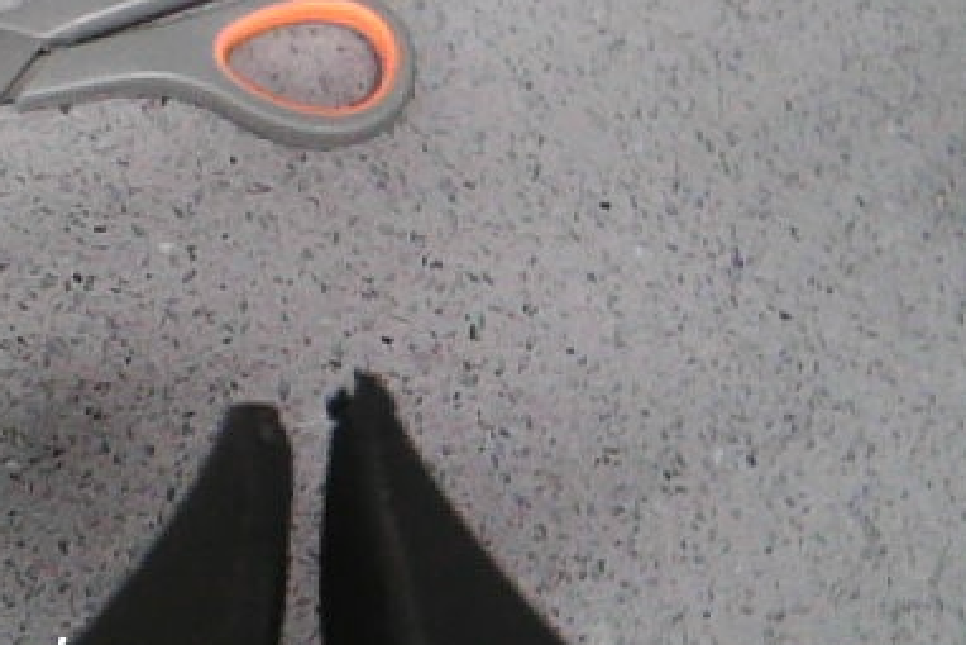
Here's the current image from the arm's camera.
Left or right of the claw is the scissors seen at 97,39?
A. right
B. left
B. left
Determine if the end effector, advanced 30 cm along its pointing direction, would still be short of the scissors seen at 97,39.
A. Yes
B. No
B. No
